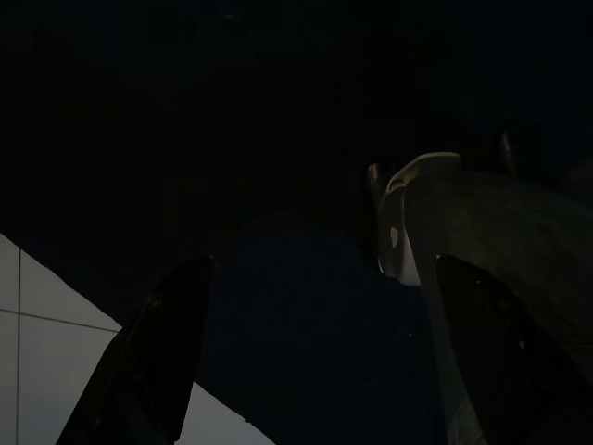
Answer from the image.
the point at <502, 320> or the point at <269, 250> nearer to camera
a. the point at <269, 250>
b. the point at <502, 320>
b. the point at <502, 320>
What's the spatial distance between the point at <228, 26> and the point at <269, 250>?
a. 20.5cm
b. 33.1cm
b. 33.1cm
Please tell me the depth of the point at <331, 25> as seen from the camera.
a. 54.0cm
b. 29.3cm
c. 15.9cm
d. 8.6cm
a. 54.0cm
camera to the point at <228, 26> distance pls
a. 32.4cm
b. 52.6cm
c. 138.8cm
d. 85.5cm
b. 52.6cm
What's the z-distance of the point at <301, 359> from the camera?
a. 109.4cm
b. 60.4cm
b. 60.4cm
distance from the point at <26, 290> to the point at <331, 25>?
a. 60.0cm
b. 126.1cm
a. 60.0cm
